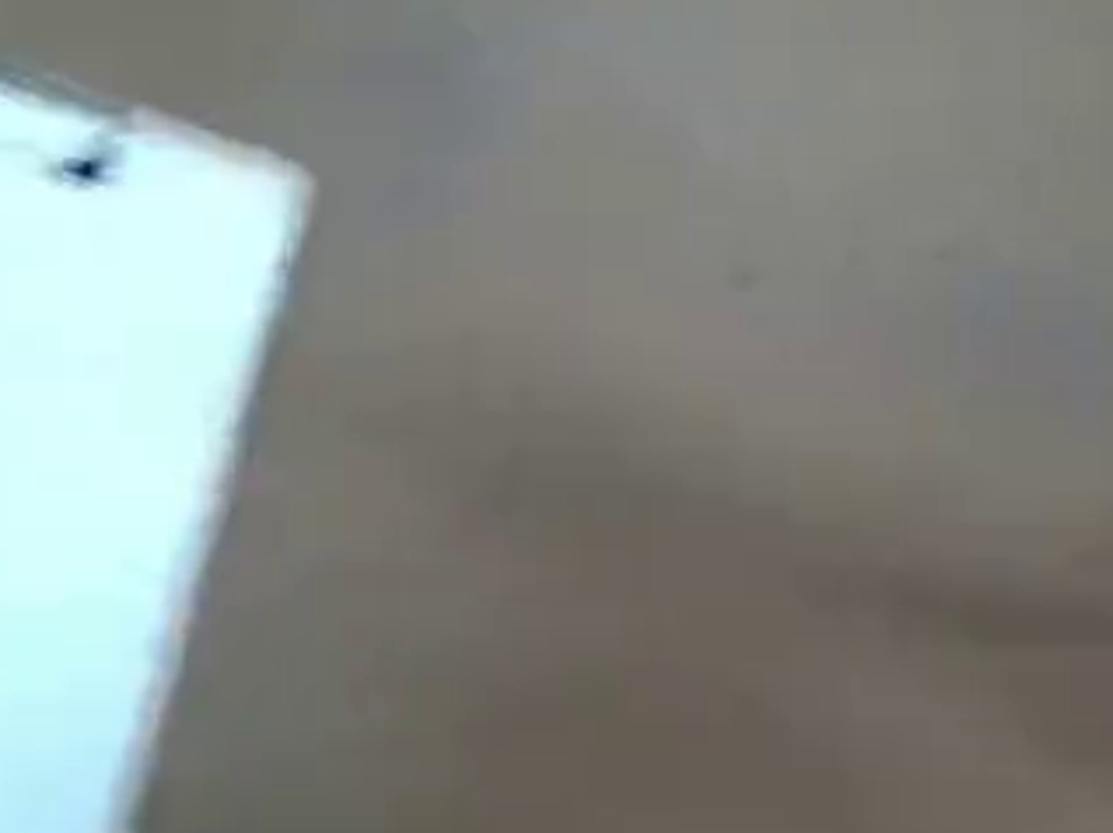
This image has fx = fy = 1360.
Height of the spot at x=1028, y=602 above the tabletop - 0.0 centimetres.
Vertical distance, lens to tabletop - 48.2 centimetres.
